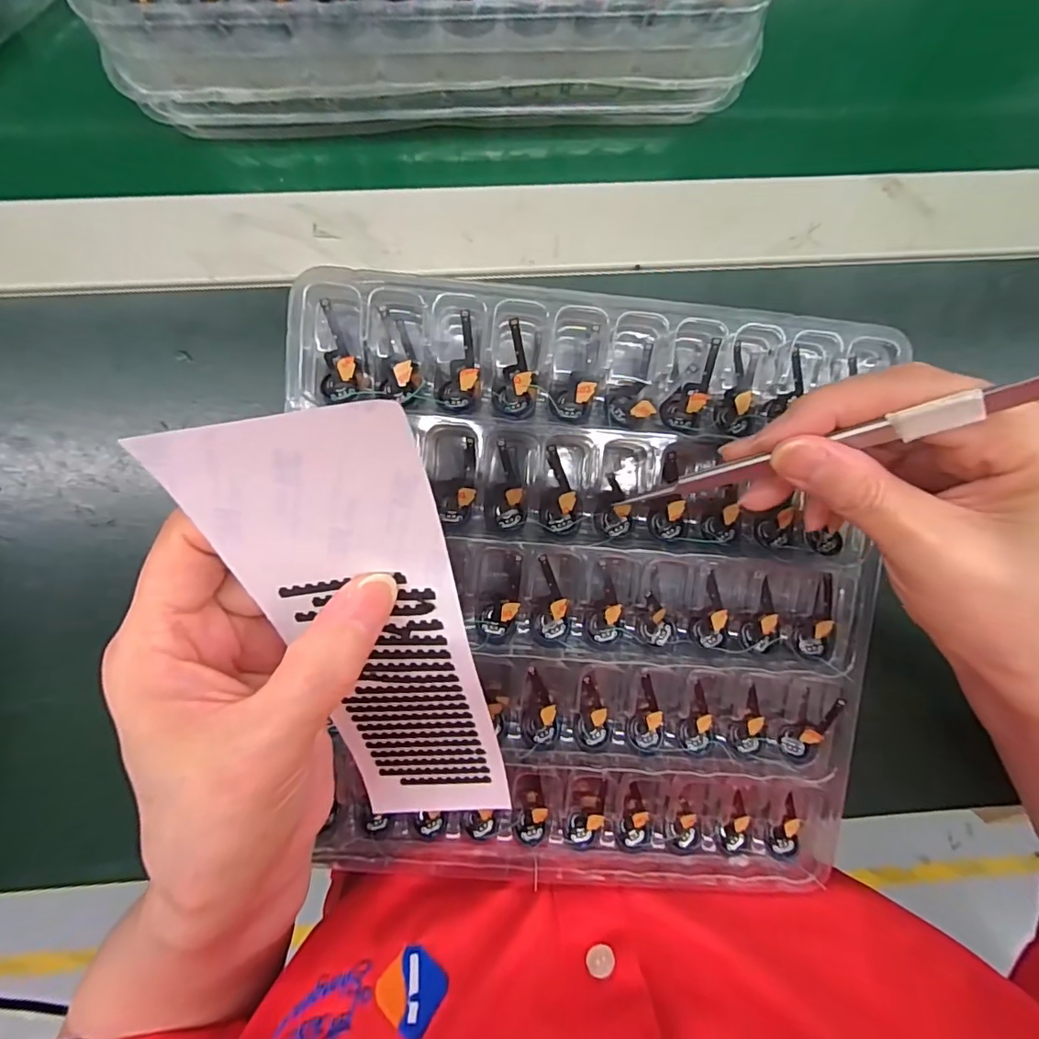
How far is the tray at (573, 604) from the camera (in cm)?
23.4
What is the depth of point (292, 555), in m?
0.171
